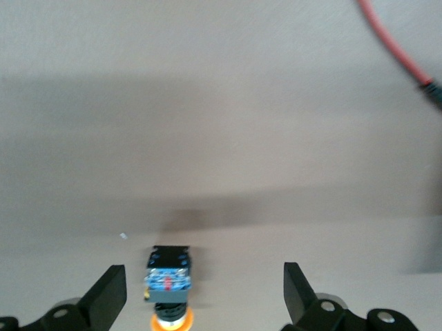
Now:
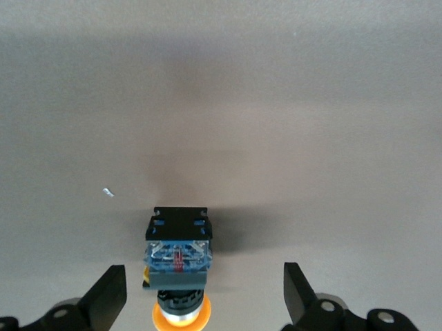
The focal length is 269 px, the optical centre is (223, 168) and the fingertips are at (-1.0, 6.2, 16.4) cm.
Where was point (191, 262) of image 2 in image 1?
[176, 283]
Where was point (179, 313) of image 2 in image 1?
[169, 320]
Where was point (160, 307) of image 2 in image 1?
[156, 316]
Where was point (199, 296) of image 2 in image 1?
[183, 308]
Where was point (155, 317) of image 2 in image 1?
[152, 324]
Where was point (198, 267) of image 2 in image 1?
[181, 287]
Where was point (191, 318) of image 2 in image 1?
[178, 324]
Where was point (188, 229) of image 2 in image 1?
[175, 260]
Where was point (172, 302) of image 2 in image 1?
[164, 311]
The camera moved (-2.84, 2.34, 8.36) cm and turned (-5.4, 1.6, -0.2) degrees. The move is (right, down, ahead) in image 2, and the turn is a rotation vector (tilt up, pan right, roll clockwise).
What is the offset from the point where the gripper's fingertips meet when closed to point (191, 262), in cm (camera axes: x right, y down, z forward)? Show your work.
In image 1: (176, 283)
Lens distortion: small
With the camera's turn undone = (176, 283) rotated by (5.4, -1.6, 0.2) degrees = (170, 254)
Disparity in x = 170 − 191 = -21 px
Pixels from centre = 170 − 223 = -53 px
Depth = (focal length × move right − pixels from centre × move ahead) ÷ disparity = (269 × (-2.84) − (-53) × 8.36) ÷ (-21) = (-763.96 − (-443.08)) ÷ (-21) = -320.88 ÷ (-21) = 15.3 cm
Right of the camera = (x − centre x) × depth ÷ focal length = (191 − 223) × 15.3 ÷ 269 = -1.8 cm
Down from the camera = (y − centre y) × depth ÷ focal length = (262 − 168) × 15.3 ÷ 269 = 5.3 cm
From the fingertips = (right, down, depth) − fingertips = (-1.8, 5.3, 15.3) − (-1.0, 6.2, 16.4) = (-0.8, -0.9, -1.1) cm
Between the fingers? yes
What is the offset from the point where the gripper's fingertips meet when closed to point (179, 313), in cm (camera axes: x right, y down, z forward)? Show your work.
In image 1: (169, 320)
Lens distortion: small
With the camera's turn undone = (169, 320) rotated by (5.4, -1.6, 0.2) degrees = (163, 289)
Disparity in y = 289 − 313 = -24 px
Pixels from centre = 289 − 168 = 121 px
Depth = (focal length × move down − pixels from centre × move ahead) ÷ disparity = (269 × 2.34 − 121 × 8.36) ÷ (-24) = (629.46 − 1011.56) ÷ (-24) = -382.1 ÷ (-24) = 15.9 cm
Right of the camera = (x − centre x) × depth ÷ focal length = (179 − 223) × 15.9 ÷ 269 = -2.6 cm
Down from the camera = (y − centre y) × depth ÷ focal length = (313 − 168) × 15.9 ÷ 269 = 8.6 cm
From the fingertips = (right, down, depth) − fingertips = (-2.6, 8.6, 15.9) − (-1.0, 6.2, 16.4) = (-1.6, 2.4, -0.5) cm
Between the fingers? no
